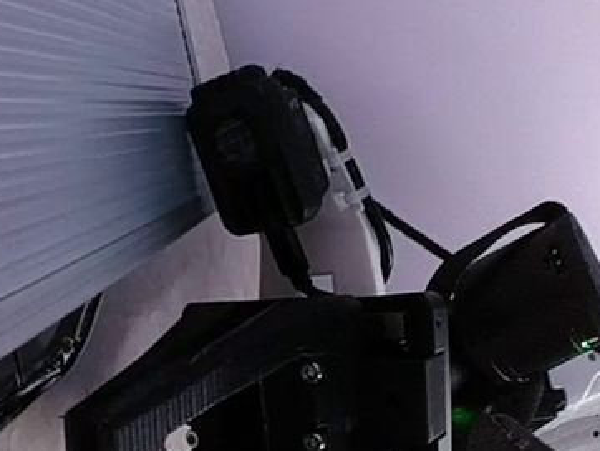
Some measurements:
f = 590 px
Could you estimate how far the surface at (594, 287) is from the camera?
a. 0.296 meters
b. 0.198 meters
b
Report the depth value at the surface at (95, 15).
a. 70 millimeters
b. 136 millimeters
b
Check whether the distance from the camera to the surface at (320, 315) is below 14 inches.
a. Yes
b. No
a
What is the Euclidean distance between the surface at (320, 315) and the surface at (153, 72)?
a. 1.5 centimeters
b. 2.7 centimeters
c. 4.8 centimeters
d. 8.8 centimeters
d
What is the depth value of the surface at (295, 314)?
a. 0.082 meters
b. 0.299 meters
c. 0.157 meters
c
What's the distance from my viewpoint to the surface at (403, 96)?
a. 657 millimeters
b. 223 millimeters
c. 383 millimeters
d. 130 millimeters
a
